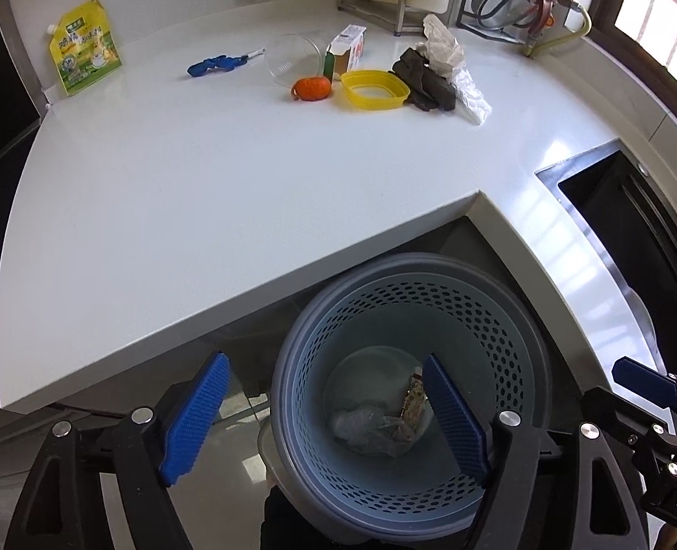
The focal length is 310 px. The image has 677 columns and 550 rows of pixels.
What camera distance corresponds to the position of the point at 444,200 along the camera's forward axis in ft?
0.784

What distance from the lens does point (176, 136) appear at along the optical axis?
10.24 inches

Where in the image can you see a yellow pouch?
[84,48]

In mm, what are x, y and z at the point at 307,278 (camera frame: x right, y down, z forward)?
(-22, 2, 220)

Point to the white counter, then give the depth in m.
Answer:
(227,180), 0.233 m

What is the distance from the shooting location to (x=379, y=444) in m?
0.421

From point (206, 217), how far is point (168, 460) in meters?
0.190

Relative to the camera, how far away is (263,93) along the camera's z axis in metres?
0.299

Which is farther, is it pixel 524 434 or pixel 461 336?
pixel 461 336

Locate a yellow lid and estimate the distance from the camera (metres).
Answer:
(374, 89), 0.315 metres

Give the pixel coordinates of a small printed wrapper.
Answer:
[414,403]

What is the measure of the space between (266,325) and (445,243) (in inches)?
8.19

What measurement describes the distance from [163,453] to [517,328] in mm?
311

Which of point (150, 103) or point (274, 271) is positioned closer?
point (274, 271)

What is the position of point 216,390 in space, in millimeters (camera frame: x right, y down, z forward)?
(-44, 42, 99)

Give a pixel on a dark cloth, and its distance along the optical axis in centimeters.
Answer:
[424,80], 28.4 centimeters

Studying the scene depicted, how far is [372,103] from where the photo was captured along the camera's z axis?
0.936 ft

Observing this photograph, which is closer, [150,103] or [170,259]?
[170,259]

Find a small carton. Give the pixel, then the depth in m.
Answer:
[347,48], 0.277 m

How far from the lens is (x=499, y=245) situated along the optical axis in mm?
256

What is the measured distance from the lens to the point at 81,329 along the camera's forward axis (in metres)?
0.166

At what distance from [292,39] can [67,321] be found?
1.649 feet

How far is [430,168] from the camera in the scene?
0.838ft
